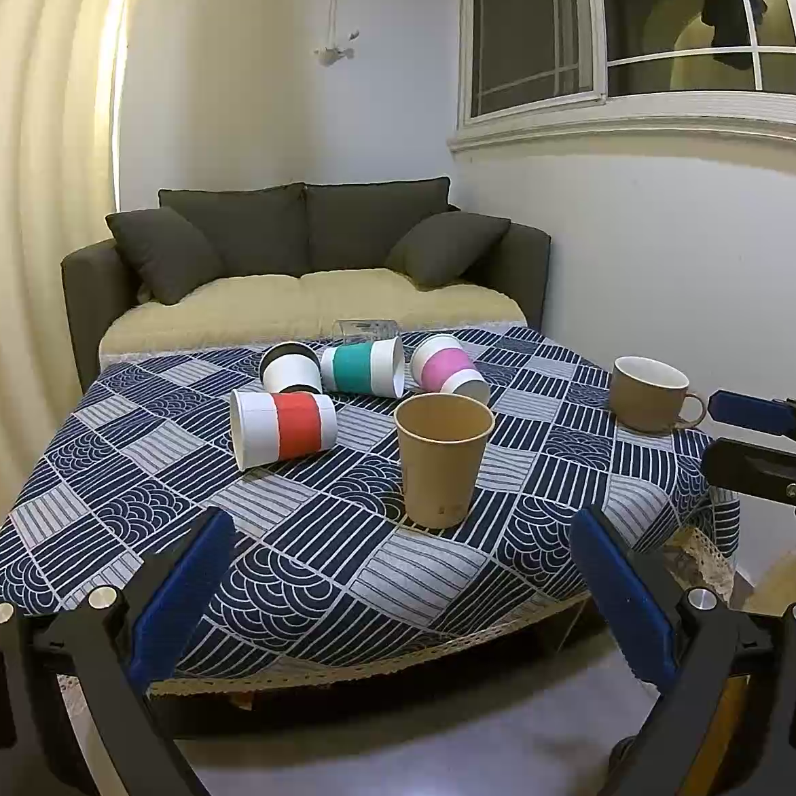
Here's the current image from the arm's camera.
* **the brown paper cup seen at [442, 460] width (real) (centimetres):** 5.7
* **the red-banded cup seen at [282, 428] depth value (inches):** 13.9
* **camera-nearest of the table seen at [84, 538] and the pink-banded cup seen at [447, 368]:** table
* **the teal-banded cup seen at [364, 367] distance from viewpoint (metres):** 0.481
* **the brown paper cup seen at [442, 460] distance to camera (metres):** 0.273
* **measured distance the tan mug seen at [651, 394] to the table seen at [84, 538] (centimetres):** 57.7
